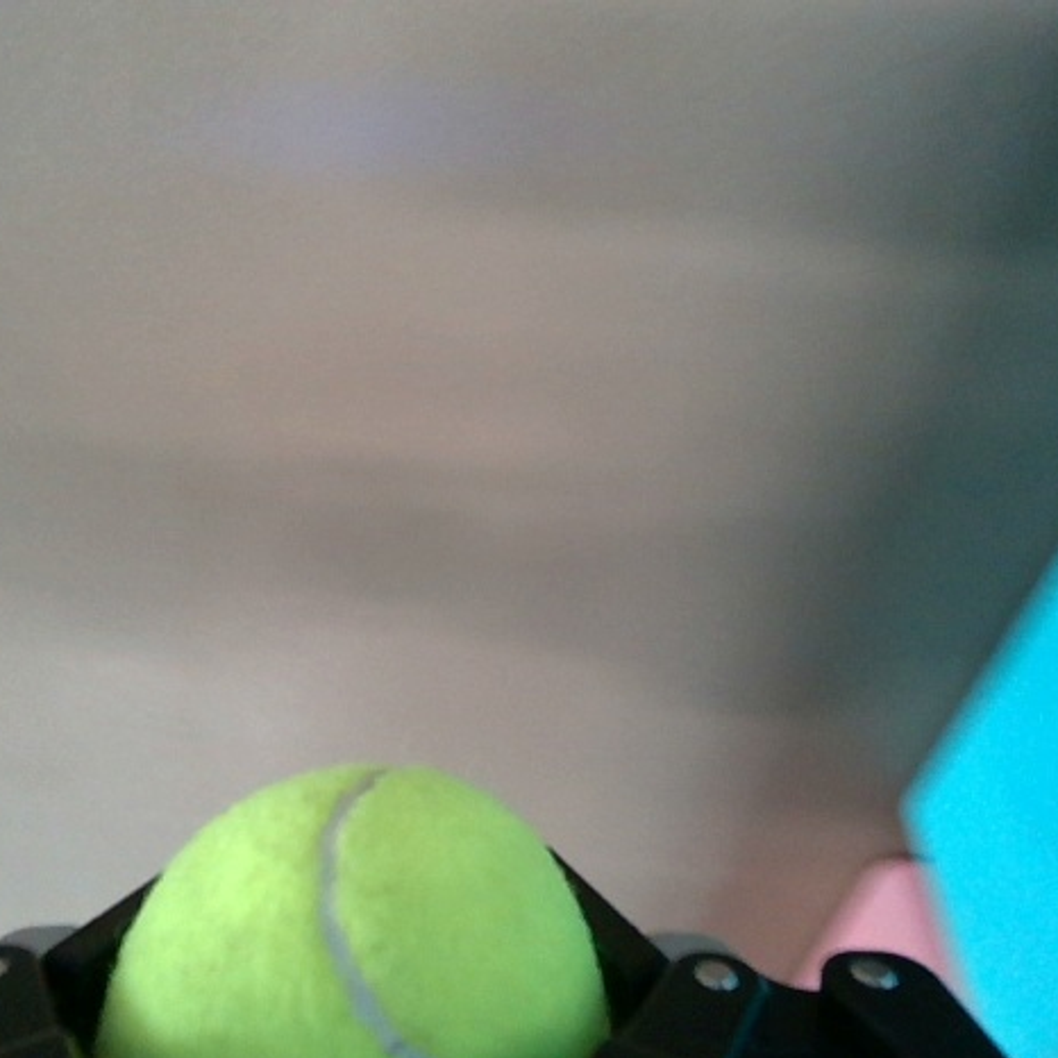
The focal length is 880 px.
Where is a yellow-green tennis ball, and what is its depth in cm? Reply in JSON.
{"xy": [364, 929], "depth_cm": 10.5}
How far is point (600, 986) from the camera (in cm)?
10.8
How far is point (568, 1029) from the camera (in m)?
0.10
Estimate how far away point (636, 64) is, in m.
0.17
